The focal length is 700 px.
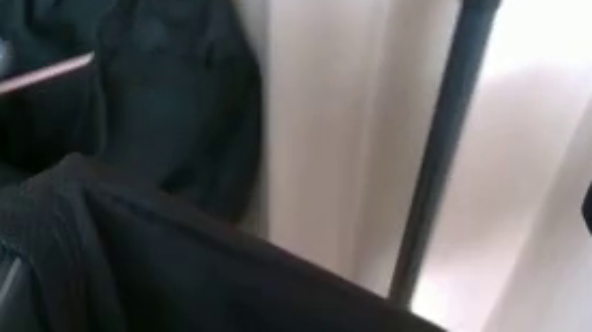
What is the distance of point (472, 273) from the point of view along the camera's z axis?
0.81m

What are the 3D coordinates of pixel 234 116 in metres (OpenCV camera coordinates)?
(-0.059, -0.047, 0.685)

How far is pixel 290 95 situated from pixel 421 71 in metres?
0.13

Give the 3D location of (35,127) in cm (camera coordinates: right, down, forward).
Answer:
(-22.0, -3.2, 58.9)

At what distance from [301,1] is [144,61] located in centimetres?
14.6

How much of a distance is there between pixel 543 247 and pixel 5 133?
22.34 inches

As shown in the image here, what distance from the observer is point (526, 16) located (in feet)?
1.90

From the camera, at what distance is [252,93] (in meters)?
0.69

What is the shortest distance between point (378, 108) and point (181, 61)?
0.19 metres

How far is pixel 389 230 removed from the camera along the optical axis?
77.9cm

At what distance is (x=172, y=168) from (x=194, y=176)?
29 millimetres

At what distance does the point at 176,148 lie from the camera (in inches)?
26.30

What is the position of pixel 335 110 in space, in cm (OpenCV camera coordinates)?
(4.0, -5.4, 69.8)

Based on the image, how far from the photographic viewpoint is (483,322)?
901mm

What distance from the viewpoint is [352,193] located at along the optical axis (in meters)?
0.76

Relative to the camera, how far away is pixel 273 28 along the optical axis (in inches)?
25.39

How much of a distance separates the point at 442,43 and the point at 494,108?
0.268 ft

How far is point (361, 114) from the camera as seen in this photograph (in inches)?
27.11
